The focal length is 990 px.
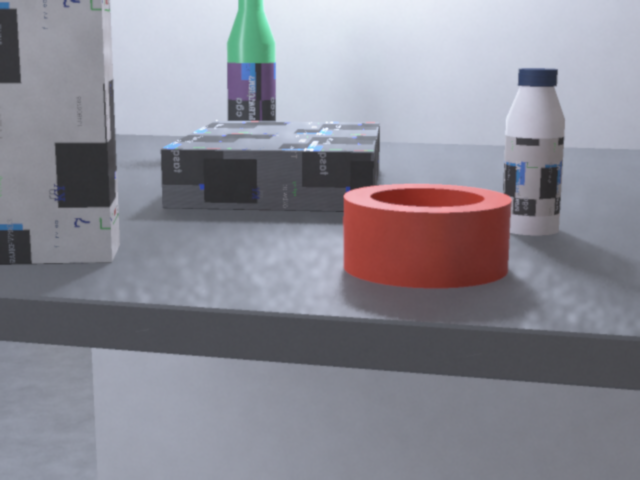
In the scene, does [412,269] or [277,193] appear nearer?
[412,269]

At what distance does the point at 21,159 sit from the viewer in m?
0.651

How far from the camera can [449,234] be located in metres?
0.604

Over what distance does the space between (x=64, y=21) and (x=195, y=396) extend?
0.974 metres

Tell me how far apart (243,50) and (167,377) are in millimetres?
583

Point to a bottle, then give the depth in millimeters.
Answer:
(534, 153), 755 millimeters

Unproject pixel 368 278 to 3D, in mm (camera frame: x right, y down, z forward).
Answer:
(31, 25, 627)

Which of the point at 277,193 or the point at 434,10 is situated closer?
the point at 277,193

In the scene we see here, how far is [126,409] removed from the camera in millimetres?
1560

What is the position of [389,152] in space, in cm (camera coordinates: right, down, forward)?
(9.0, -11.3, 127.0)

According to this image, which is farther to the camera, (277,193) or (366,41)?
(366,41)

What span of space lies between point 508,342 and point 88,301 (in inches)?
9.62

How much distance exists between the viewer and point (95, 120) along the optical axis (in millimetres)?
650

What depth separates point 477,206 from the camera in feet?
2.036

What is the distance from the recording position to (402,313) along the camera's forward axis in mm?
557

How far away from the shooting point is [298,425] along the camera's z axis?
150.2cm

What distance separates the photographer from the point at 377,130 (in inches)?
40.15

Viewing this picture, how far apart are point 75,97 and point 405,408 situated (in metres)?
0.929
